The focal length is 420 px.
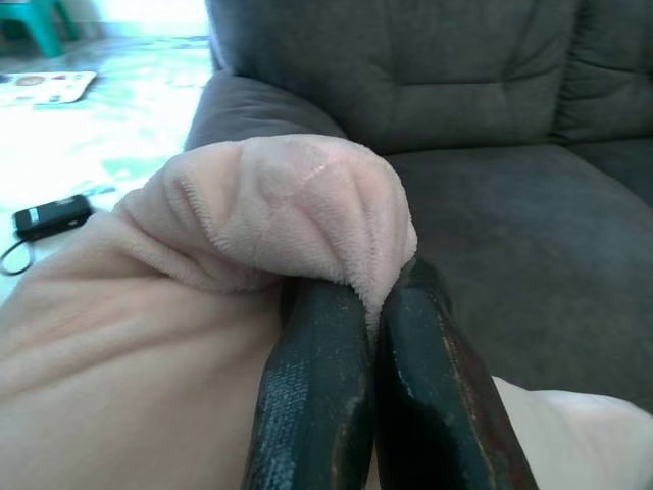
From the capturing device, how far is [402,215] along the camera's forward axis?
3.27 inches

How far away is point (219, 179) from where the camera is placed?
8.9 cm

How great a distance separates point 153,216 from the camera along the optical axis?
0.319 feet

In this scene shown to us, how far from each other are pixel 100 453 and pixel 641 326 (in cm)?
61.5

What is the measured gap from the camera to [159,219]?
9.6cm

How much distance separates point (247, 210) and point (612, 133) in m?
1.022

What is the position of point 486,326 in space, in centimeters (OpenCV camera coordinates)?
(19.3, 10.3, 49.9)

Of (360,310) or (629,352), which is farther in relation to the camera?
(629,352)

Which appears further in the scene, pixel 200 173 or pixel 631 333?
pixel 631 333

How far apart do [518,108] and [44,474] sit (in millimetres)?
904

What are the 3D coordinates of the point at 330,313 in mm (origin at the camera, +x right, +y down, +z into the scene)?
(0, 12, 66)

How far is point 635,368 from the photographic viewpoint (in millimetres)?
494

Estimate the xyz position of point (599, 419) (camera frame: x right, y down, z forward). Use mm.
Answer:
(162, 106, 243)

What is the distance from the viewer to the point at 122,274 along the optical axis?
10.4 cm

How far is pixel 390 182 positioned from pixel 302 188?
0.73 inches

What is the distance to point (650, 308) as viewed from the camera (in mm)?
523

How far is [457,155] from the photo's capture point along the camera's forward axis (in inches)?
30.87

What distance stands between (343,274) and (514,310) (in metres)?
0.502

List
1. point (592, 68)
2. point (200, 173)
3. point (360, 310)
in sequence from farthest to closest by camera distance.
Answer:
point (592, 68) → point (200, 173) → point (360, 310)

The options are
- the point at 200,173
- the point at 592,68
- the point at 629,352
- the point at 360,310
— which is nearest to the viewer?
the point at 360,310

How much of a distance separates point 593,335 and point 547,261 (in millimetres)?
109

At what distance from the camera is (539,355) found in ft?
1.589

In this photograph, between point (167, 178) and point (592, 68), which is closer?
point (167, 178)
